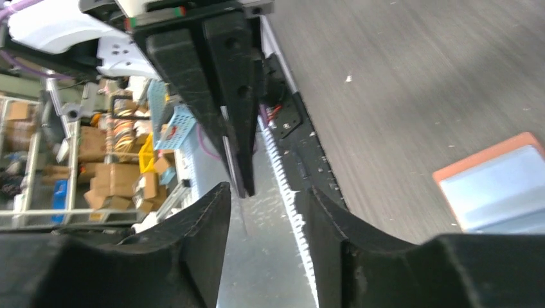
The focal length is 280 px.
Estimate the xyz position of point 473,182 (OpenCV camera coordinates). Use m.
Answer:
(0.227, 0.031, 0.314)

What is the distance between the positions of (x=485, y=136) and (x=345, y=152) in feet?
0.640

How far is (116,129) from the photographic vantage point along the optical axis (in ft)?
12.094

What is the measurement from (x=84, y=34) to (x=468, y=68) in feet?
1.482

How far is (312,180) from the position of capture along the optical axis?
20.11 inches

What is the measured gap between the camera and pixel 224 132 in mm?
184

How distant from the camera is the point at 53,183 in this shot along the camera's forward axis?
348.4 centimetres

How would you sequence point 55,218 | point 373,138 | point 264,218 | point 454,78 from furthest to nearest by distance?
1. point 55,218
2. point 264,218
3. point 373,138
4. point 454,78

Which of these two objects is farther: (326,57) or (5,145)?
(5,145)

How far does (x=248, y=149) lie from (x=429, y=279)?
160 mm

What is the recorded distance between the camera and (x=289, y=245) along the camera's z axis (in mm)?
536

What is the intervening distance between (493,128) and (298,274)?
37.8 centimetres

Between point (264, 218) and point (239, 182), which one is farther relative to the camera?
point (264, 218)

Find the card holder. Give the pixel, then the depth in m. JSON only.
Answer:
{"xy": [501, 186], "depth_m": 0.294}

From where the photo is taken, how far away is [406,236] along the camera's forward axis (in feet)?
1.222

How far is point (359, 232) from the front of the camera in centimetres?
8.0

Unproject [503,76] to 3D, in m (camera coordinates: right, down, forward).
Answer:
(0.257, -0.089, 0.309)

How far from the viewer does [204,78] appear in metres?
0.160
